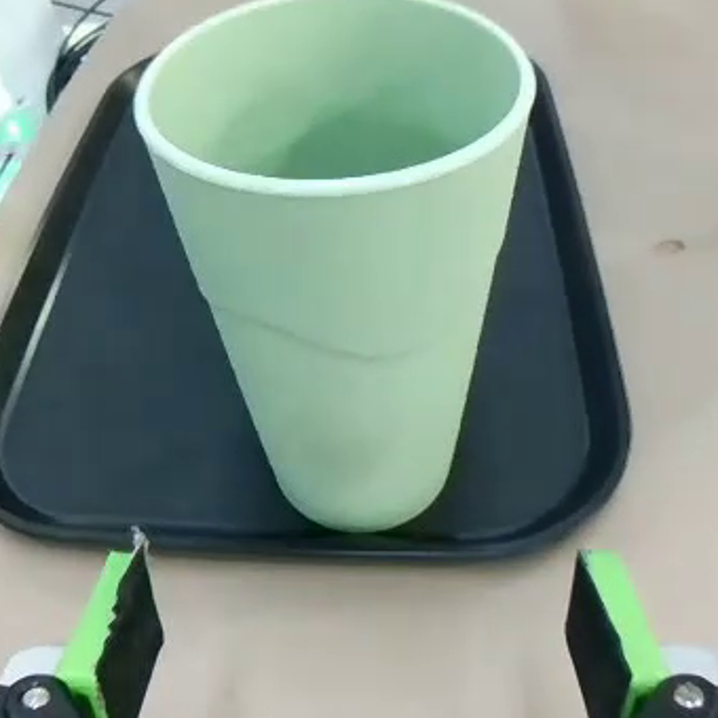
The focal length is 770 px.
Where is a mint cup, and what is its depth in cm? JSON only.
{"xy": [334, 129], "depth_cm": 21.3}
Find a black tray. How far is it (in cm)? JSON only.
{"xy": [104, 425], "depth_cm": 29.6}
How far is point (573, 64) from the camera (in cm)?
45.5
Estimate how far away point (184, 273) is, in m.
0.348
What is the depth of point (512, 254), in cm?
34.3
